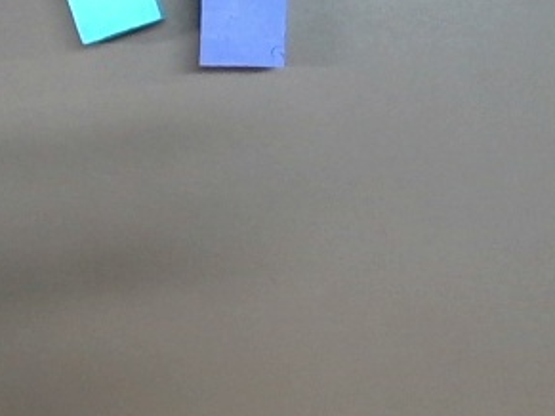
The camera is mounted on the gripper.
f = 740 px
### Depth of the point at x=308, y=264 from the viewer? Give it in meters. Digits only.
0.614

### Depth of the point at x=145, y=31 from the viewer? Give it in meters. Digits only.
0.563

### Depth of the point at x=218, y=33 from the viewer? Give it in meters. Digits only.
0.507

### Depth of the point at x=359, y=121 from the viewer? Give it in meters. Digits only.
0.588

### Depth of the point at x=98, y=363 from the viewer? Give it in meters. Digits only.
0.626

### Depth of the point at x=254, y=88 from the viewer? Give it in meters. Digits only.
0.577

